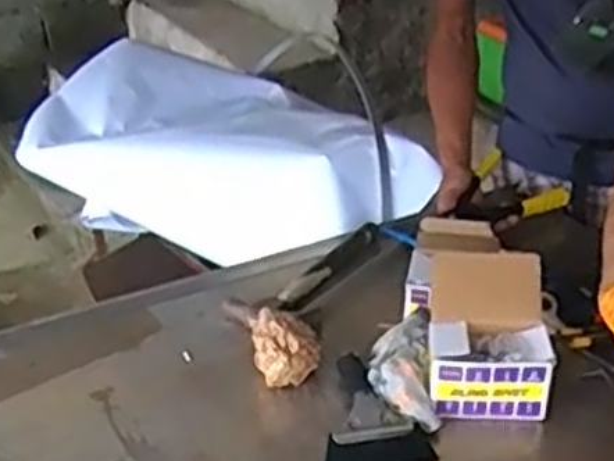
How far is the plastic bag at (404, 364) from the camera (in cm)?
110.1
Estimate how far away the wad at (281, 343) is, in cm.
113.0
